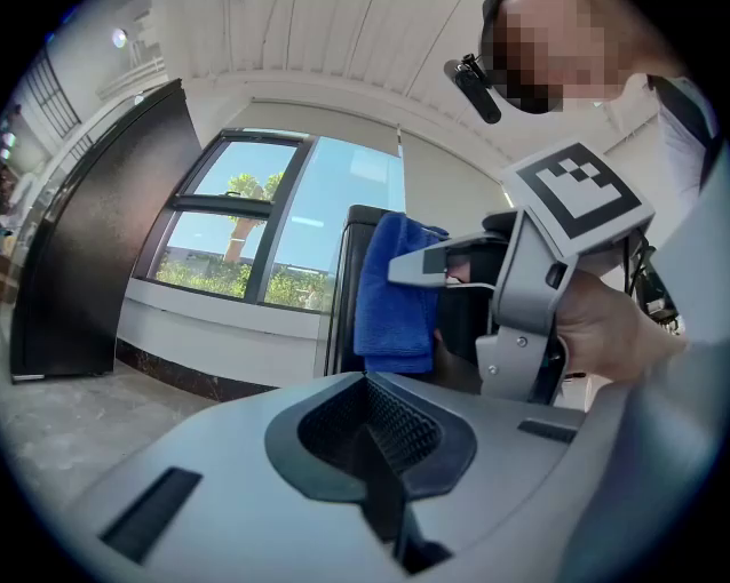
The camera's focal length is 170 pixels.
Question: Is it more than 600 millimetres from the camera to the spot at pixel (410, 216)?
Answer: yes

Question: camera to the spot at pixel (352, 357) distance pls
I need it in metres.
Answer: Looks like 0.17 metres.

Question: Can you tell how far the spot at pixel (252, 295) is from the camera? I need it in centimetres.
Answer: 82 centimetres from the camera.

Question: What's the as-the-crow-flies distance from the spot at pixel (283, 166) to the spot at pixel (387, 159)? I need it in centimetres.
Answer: My estimate is 113 centimetres.

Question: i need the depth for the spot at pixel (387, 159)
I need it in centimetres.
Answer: Somewhere near 164 centimetres.

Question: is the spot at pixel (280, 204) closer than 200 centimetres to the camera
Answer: yes

